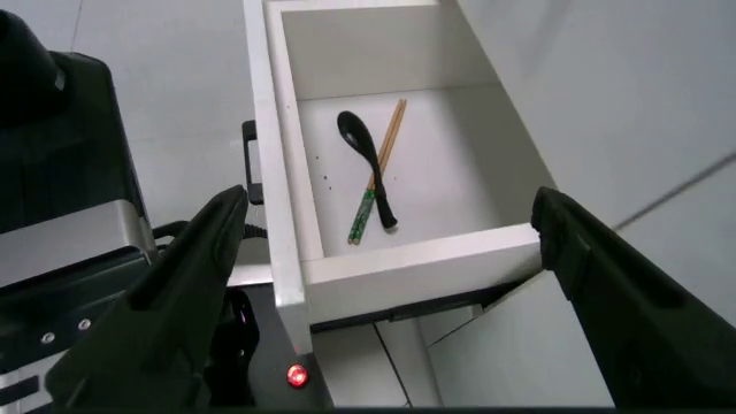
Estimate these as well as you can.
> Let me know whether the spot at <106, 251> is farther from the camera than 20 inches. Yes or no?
no
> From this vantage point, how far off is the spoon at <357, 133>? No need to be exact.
19 inches
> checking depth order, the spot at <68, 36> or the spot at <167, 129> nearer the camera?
the spot at <167, 129>
